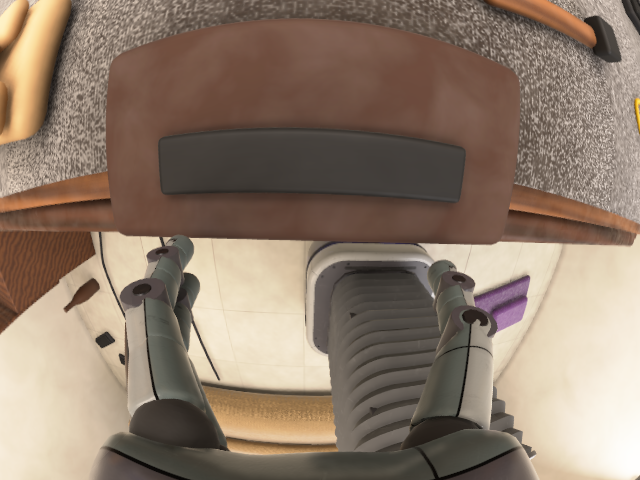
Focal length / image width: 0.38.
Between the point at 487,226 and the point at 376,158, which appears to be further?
the point at 487,226

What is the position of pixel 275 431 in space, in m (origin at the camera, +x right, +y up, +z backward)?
(-0.260, -1.119, -1.102)

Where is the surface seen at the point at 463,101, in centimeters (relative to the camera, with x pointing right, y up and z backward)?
(8.7, 8.4, -11.3)

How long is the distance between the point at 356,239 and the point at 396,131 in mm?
68

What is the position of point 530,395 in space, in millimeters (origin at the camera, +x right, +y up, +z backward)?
(1617, -1194, -1093)

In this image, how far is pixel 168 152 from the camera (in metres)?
0.111

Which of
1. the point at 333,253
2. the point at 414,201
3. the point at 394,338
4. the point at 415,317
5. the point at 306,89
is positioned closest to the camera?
the point at 306,89

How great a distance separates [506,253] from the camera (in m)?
1.056

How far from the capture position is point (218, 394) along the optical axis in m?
1.228

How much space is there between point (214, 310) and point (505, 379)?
7.586 feet

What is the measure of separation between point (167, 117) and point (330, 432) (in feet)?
5.162

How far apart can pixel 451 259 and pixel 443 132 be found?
3.586ft

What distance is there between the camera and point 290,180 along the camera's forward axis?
0.398 feet

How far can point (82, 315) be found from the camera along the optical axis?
113.4cm

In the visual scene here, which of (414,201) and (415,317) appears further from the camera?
(415,317)

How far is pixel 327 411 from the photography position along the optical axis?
1.191 metres

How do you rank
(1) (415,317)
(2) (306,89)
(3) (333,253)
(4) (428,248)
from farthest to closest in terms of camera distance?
1. (4) (428,248)
2. (3) (333,253)
3. (1) (415,317)
4. (2) (306,89)

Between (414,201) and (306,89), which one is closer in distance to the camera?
(306,89)

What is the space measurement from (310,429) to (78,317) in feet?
5.955

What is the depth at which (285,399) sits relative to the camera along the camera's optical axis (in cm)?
126.7

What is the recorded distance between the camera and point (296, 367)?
126.6cm

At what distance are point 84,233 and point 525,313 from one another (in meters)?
2.806

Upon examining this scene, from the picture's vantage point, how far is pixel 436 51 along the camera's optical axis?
102 mm
